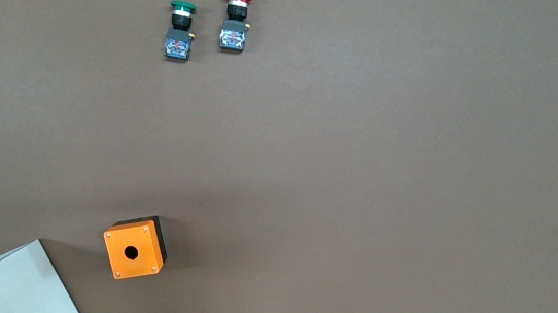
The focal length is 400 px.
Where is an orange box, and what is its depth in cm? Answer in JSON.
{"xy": [134, 242], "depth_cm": 60.5}
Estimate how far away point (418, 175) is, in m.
0.63
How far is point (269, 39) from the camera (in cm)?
59.9
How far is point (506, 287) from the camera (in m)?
0.67
